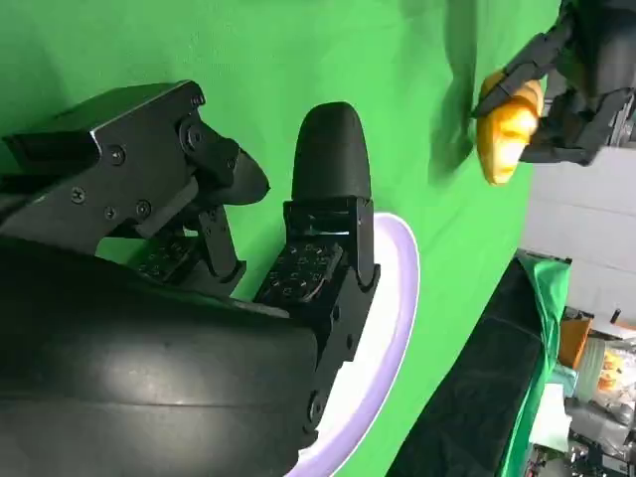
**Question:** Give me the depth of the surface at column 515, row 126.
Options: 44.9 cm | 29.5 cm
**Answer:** 29.5 cm

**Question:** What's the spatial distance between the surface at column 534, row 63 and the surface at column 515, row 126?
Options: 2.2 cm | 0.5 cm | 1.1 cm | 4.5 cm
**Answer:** 4.5 cm

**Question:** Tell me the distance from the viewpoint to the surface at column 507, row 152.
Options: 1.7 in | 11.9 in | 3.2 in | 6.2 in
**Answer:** 11.9 in

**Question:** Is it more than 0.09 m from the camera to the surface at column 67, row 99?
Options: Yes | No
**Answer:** Yes

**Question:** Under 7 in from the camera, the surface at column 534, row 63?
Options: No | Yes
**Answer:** No

